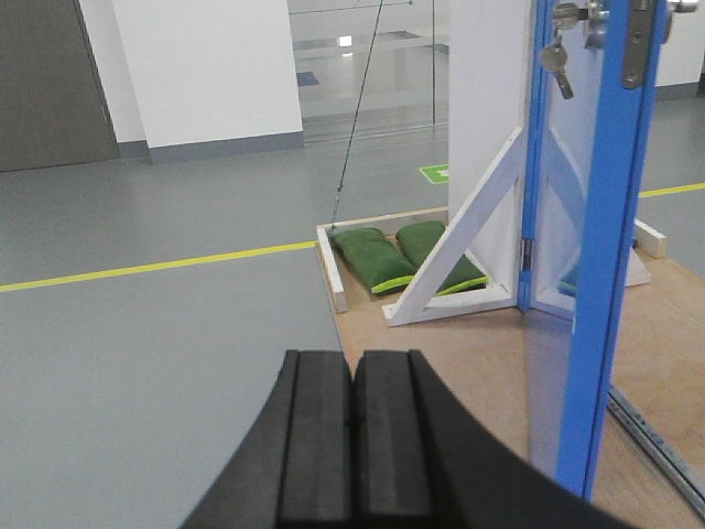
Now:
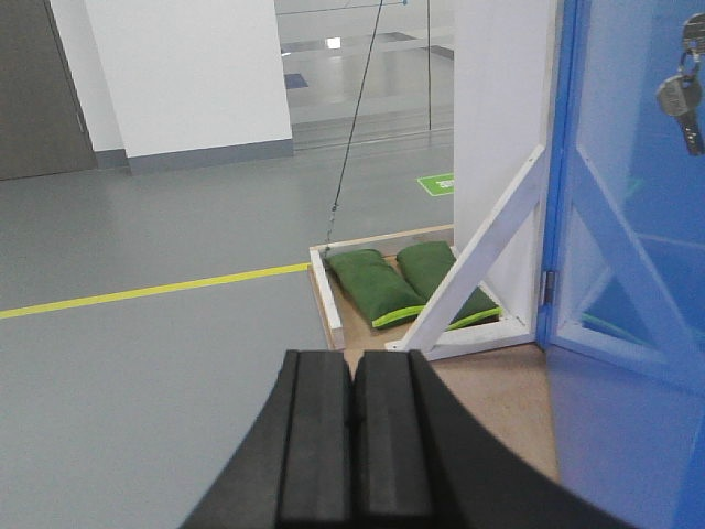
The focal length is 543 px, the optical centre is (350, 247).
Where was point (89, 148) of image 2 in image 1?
[113, 139]
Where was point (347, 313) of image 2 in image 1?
[349, 282]
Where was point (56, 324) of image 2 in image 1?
[88, 291]
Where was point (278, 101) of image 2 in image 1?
[290, 96]
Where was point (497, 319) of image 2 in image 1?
[483, 286]
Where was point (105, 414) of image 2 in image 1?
[134, 363]
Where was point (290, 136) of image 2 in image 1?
[301, 129]
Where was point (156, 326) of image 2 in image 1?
[178, 293]
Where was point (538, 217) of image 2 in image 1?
[517, 192]
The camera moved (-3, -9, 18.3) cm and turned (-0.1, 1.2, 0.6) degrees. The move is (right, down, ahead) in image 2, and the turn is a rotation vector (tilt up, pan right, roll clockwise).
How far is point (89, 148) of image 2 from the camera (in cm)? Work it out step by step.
Match in image 1: (113, 139)
Lens distortion: small
Without the rotation = (113, 139) rotated by (0.1, -1.2, -0.6) degrees = (98, 140)
Shift in x = 98 - 89 = 9 px, too small to triangulate
Depth by eye: about 348.8 cm
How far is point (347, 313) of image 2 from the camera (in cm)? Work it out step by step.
Match in image 1: (349, 282)
Lens distortion: small
Without the rotation = (349, 282) rotated by (0.1, -1.2, -0.6) degrees = (338, 281)
Shift in y = 281 - 313 = -32 px
Pixels from centre = 281 - 247 = 34 px
Depth = (focal length * move down - pixels from centre * move ahead) / shift = (543 * (-9) - 34 * 18.3) / (-32) = (-4887 - 622.2) / (-32) = -5509.2 / (-32) = 172.2 cm
